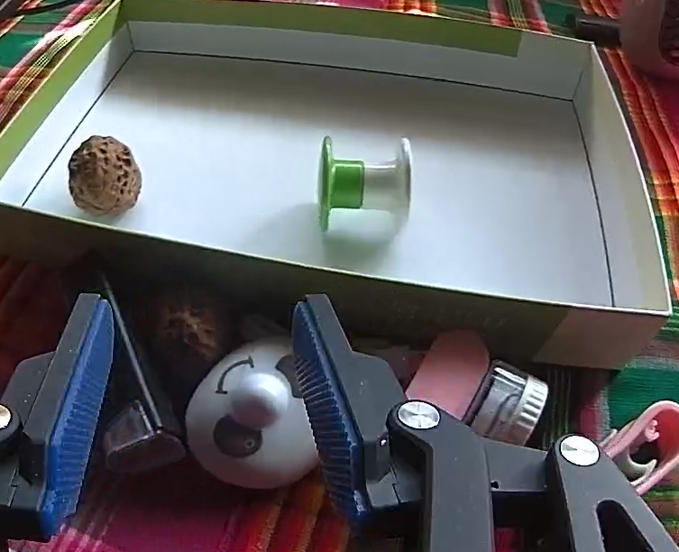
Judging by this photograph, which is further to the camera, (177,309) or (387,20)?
(387,20)

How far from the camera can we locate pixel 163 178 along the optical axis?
0.701 feet

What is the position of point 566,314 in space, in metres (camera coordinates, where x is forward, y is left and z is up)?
(0.152, -0.066, -0.013)

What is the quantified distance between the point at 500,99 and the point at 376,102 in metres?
0.06

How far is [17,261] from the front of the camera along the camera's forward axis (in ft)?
0.61

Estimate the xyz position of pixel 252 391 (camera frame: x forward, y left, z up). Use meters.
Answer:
(0.140, 0.021, -0.030)

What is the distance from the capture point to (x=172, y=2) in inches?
9.42

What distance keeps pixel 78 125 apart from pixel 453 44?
18.0cm

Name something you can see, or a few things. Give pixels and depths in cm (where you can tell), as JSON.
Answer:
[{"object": "pink clip", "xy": [653, 437]}, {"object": "green-ended spool", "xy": [360, 185], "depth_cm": 18.8}, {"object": "dark stick", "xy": [134, 401], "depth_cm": 13.4}, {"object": "brown walnut", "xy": [105, 173], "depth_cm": 17.9}, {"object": "shallow white box", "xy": [626, 144], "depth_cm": 19.3}]

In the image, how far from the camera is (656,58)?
0.26 metres

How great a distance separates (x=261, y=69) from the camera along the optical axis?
0.26 meters

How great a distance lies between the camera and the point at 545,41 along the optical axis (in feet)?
0.76

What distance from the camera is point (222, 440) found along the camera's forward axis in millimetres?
140

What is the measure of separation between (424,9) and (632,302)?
0.714ft

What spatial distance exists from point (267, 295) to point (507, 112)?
0.503 feet

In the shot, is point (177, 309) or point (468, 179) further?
point (468, 179)

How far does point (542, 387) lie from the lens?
0.15 m
